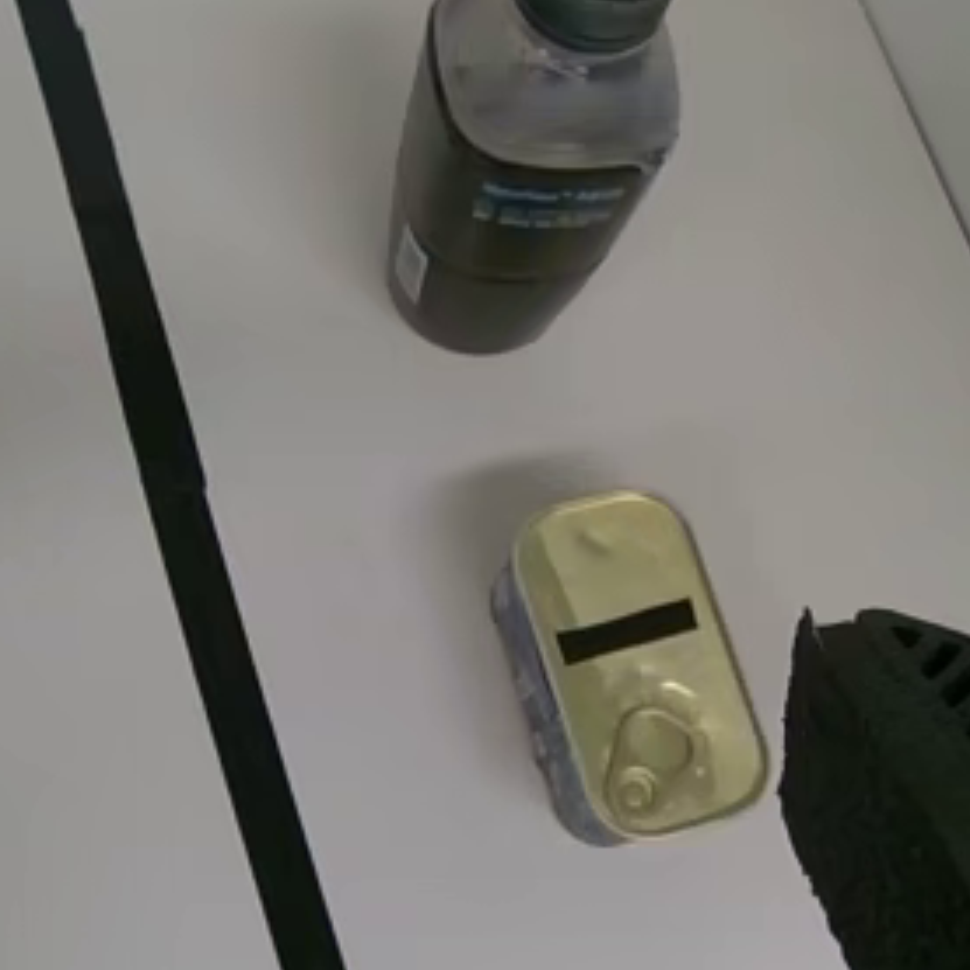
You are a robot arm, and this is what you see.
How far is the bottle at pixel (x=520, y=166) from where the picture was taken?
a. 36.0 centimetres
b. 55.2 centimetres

a. 36.0 centimetres

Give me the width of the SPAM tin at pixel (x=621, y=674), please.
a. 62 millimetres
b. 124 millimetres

a. 62 millimetres

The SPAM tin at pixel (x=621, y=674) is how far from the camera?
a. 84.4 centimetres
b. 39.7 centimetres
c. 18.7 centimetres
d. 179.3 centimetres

b. 39.7 centimetres

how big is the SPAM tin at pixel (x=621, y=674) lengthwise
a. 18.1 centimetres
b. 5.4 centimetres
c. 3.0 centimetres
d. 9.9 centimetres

d. 9.9 centimetres

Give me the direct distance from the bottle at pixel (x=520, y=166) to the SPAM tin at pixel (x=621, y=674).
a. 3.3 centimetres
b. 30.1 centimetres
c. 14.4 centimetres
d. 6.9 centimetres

c. 14.4 centimetres

